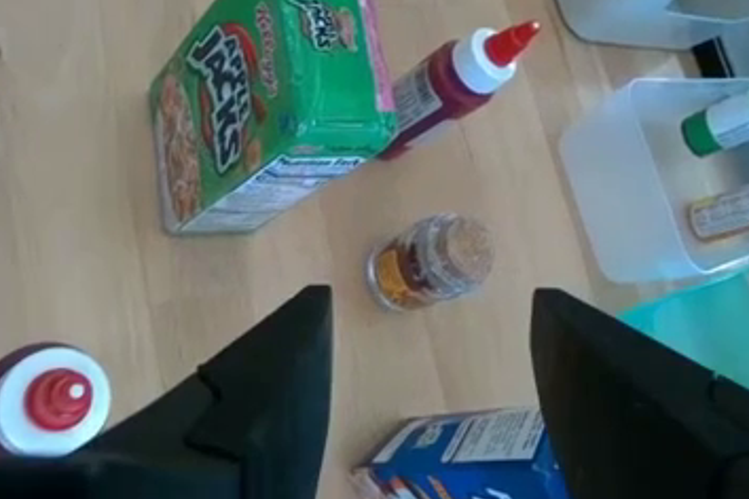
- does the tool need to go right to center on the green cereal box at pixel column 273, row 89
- no
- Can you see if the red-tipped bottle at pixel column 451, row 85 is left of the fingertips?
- no
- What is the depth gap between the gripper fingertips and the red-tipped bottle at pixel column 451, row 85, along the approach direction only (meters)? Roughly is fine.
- 0.22 m
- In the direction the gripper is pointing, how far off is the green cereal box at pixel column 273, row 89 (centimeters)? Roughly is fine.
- 13 cm
